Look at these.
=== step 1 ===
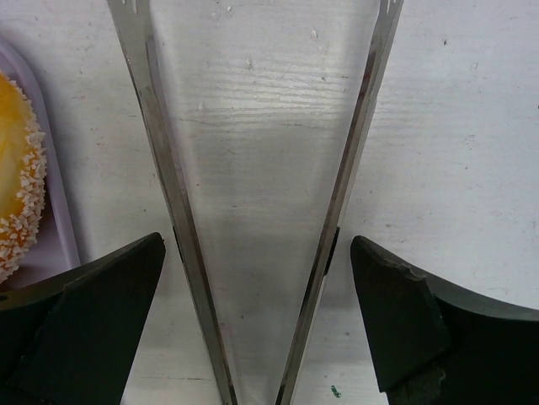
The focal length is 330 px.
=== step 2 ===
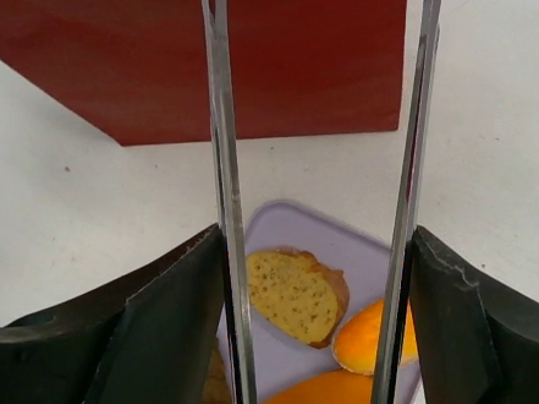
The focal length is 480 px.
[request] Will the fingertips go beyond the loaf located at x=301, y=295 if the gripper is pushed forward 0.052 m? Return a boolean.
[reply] false
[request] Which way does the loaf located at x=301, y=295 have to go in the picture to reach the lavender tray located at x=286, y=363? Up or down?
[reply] down
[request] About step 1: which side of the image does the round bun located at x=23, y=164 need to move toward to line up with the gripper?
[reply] right
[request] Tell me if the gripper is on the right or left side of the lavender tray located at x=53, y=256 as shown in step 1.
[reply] right
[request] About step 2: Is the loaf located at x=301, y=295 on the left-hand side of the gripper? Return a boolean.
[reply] true
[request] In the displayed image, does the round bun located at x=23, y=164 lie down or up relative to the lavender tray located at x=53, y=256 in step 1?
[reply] up
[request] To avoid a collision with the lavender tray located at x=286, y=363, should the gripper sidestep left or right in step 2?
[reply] right
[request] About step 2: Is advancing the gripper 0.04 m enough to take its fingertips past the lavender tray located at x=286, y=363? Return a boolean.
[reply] false
